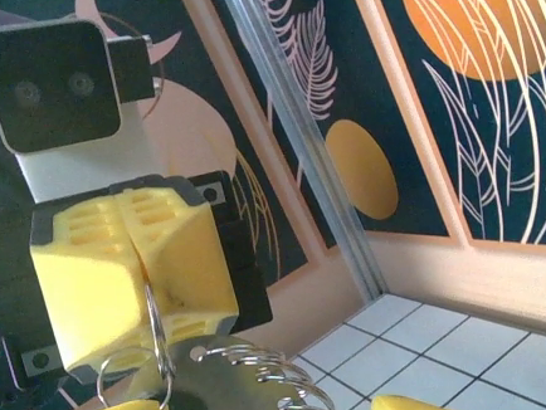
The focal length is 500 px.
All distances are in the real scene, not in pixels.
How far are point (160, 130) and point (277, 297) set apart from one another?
35.1 cm

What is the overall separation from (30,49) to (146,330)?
0.11 metres

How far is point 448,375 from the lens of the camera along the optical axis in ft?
2.01

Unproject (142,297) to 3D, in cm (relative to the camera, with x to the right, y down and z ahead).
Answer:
(-3.0, 2.1, 11.1)

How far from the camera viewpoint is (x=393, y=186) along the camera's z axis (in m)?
0.77

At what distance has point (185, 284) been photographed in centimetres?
12.2

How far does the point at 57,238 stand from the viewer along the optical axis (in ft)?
0.44

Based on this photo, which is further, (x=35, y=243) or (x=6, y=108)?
(x=6, y=108)

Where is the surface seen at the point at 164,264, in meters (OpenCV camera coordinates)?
(-0.026, 0.014, 0.117)

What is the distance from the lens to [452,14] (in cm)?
54.1

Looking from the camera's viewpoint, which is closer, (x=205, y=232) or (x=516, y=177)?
(x=205, y=232)

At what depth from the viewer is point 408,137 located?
691 millimetres

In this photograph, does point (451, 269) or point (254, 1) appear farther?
point (254, 1)

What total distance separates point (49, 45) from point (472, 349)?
24.54 inches

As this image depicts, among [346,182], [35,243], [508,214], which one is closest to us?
[35,243]

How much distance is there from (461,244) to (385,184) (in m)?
0.15

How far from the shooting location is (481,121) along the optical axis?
0.57 meters

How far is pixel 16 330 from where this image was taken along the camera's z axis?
0.17m

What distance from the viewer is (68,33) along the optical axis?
173 millimetres

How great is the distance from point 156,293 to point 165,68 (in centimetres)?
74.9

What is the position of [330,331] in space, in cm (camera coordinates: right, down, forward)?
(9.9, 22.0, 85.3)

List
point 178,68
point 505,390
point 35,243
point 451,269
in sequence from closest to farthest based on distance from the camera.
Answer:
point 35,243, point 505,390, point 451,269, point 178,68

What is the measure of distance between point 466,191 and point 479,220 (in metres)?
0.04
